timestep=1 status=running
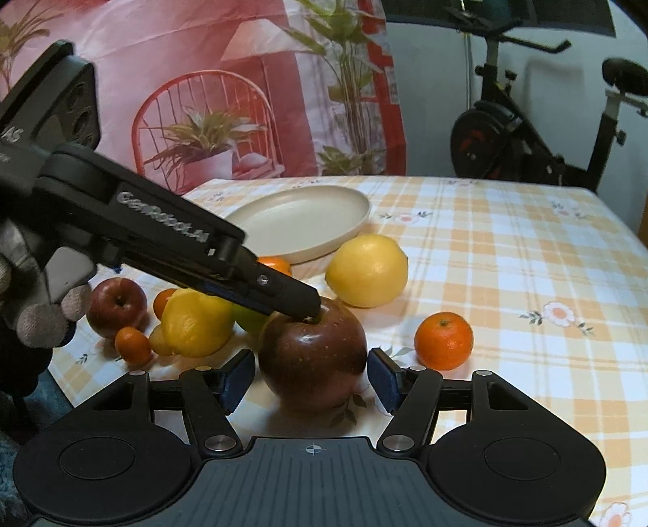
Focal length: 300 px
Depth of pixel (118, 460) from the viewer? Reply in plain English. Looking through the camera, pixel (118, 460) is about 0.044 metres away.
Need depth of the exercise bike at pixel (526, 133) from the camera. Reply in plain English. Relative to the camera, the exercise bike at pixel (526, 133) sits at a depth of 0.860 metres.
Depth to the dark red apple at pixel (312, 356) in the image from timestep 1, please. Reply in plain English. Seen from the camera, the dark red apple at pixel (312, 356) in the image from timestep 1 lies at a depth of 0.126 metres.
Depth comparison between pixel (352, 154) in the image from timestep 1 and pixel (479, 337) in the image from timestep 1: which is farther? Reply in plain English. Of pixel (352, 154) in the image from timestep 1 and pixel (479, 337) in the image from timestep 1, the one farther from the camera is pixel (352, 154) in the image from timestep 1.
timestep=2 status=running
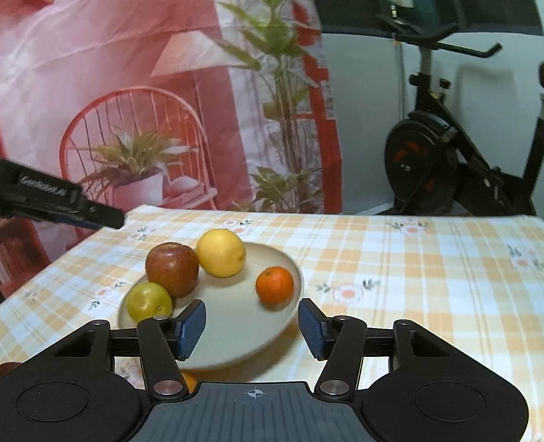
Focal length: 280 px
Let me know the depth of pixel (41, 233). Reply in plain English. In camera coordinates, pixel (41, 233) has a depth of 0.565 metres.
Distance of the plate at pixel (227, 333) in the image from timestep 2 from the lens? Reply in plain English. The plate at pixel (227, 333) in the image from timestep 2 has a depth from the camera of 0.246 metres.
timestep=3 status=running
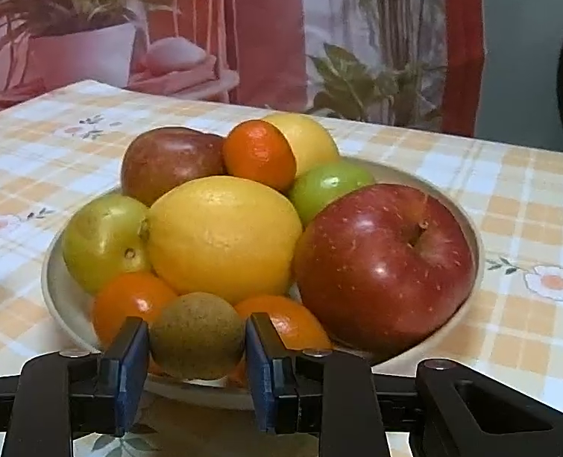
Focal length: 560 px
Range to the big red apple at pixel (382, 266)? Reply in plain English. The distance from the camera to the big red apple at pixel (382, 266) is 0.181 metres.
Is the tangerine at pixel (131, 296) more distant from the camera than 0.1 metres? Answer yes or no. yes
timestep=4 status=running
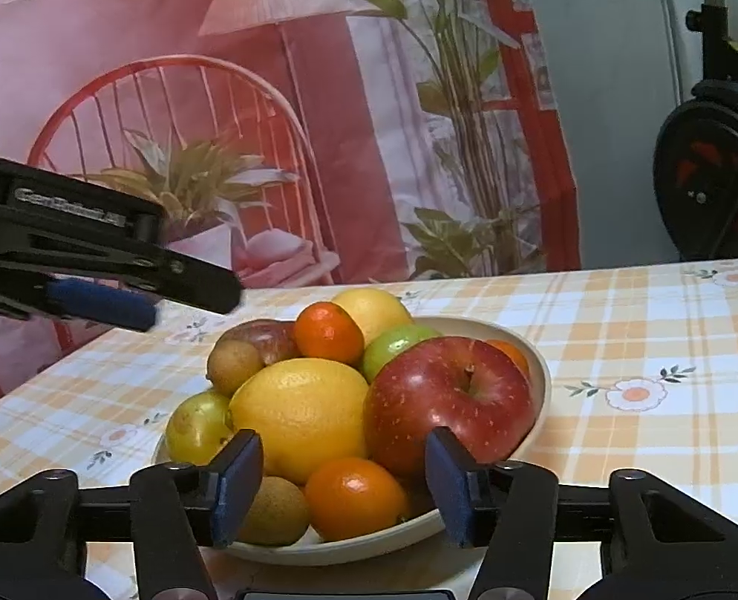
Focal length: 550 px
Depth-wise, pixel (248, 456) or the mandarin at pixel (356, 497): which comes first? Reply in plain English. In the comparison between pixel (248, 456) and the mandarin at pixel (356, 497), the closer to the camera is pixel (248, 456).
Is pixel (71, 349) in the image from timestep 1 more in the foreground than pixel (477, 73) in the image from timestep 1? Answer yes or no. yes
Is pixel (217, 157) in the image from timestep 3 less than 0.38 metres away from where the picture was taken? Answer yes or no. yes
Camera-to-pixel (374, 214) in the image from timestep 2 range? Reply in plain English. In camera coordinates, pixel (374, 214) in the image from timestep 2 has a depth of 1.501 metres.
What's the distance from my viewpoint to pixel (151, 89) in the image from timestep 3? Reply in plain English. The scene depth at pixel (151, 89) in the image from timestep 3 is 0.731 metres.
